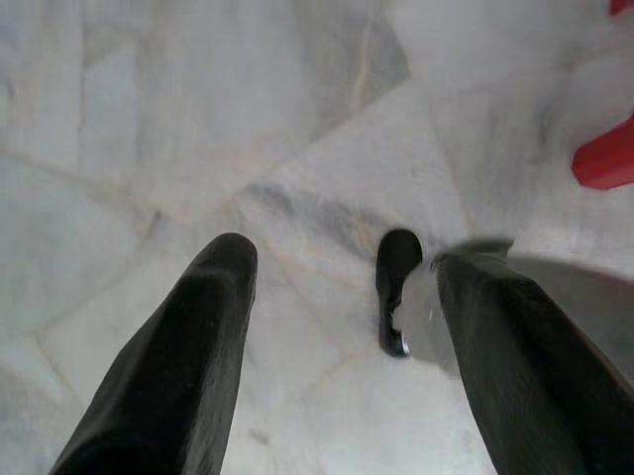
Query: Estimate depth: the surface at (329, 271). Measure in meters. Return JSON.
Result: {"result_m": 0.643}
Query: Are the camera and the surface at (186, 43) separated by more than 0.3 m? Return JSON.
Result: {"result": true}
Query: How much distance lies between the surface at (329, 271) and the surface at (186, 43), point to point? Measure in meters. Return JSON.
Result: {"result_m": 0.459}
Query: what is distance of the surface at (377, 392) to the camera
Measure in meters. Return JSON.
Result: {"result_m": 0.628}
Query: At what distance from the camera does the surface at (392, 21) appear? Measure in meters. Return JSON.
Result: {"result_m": 0.673}
Query: What's the camera's distance to the surface at (382, 260)? Measure in meters. Return JSON.
Result: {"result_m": 0.627}
